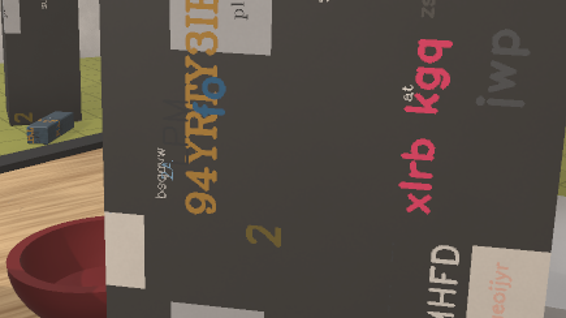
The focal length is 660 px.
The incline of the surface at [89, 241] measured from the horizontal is 68 deg.
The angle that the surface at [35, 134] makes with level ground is 89 deg.
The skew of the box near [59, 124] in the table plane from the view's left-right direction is 86 deg.
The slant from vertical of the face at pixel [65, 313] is 24 deg.
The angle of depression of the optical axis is 17 deg.
